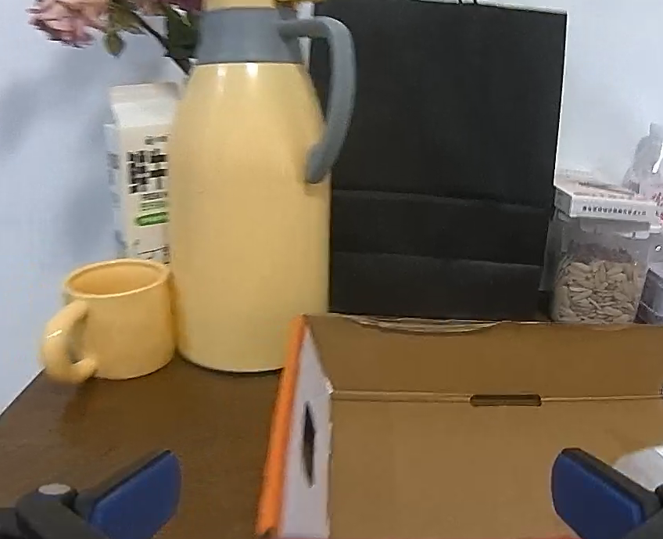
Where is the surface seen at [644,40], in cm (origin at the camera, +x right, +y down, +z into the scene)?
(37.4, -28.7, 60.0)

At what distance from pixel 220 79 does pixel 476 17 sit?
26.0 cm

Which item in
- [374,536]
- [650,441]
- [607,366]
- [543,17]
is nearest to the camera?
[374,536]

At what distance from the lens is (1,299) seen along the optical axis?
2.550ft

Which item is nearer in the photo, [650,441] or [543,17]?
[650,441]

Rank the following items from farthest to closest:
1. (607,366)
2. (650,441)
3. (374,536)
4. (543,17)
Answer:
1. (543,17)
2. (607,366)
3. (650,441)
4. (374,536)

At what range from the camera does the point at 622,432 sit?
0.40m

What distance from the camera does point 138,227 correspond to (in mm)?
535

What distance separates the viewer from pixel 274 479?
243 mm

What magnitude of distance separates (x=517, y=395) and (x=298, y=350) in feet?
0.62

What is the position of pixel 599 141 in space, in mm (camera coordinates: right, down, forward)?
(322, -159, 646)

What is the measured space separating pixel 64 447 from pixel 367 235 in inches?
13.97

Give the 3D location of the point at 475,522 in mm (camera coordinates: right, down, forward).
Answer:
(84, 149, 315)

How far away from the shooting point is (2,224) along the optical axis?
741mm

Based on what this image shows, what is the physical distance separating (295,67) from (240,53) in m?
0.04

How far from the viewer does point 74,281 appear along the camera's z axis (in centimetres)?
48.2

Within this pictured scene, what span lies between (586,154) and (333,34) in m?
0.40

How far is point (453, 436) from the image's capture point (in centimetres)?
39.5

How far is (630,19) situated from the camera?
0.59m

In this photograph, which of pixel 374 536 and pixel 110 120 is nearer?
pixel 374 536

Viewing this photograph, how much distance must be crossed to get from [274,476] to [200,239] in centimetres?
24.9

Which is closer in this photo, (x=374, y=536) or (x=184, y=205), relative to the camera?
(x=374, y=536)

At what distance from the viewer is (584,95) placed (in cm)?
63.1
